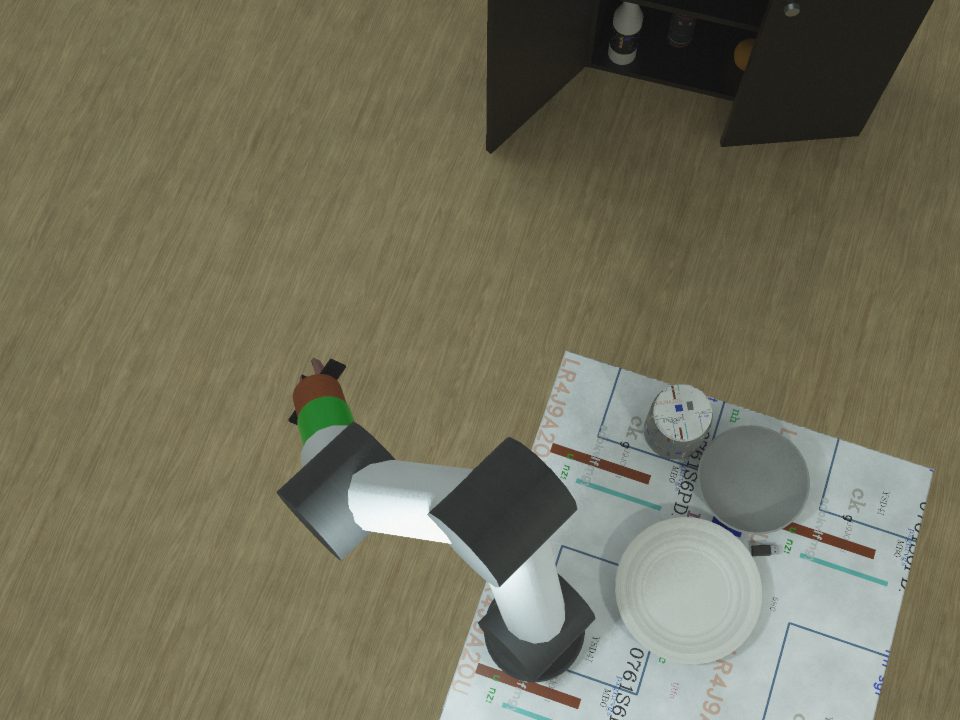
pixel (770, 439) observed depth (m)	1.92
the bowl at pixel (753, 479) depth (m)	1.92
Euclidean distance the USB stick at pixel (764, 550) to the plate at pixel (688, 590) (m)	0.12
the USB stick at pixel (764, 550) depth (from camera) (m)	1.88
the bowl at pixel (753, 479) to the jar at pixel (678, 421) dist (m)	0.16
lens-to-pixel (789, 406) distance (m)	2.65
